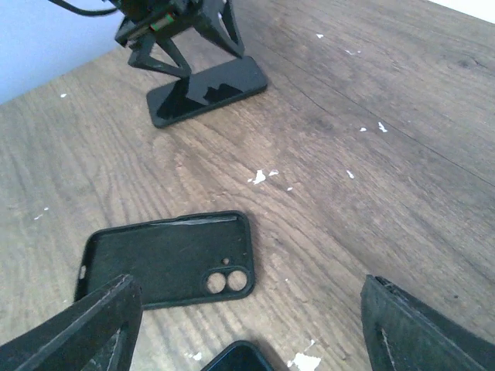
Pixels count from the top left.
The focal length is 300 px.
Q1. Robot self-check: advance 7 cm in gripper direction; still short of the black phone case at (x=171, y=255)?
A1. yes

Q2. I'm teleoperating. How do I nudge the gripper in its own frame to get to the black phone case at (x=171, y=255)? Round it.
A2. left by 7 cm, then down by 10 cm, then forward by 14 cm

